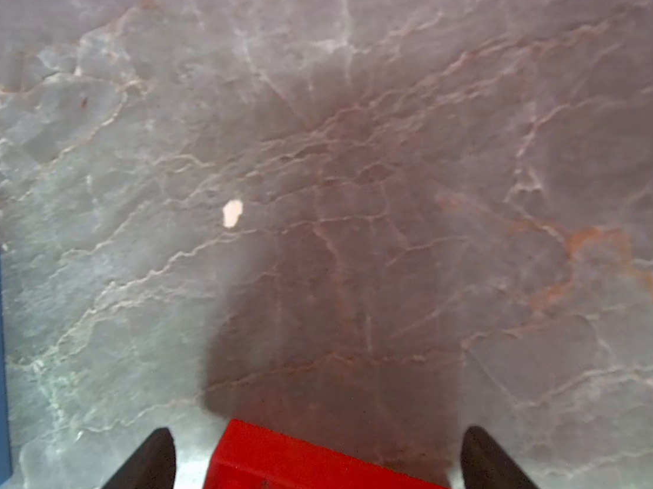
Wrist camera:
Query: In this picture, how far from the camera is the point at (82, 201), in mm?
Result: 110mm
Query: For this image, is the point at (438, 349) less than 300mm away from the camera? Yes or no?
Result: yes
Query: What's the camera depth reading for the point at (315, 61), in mm?
Result: 105mm
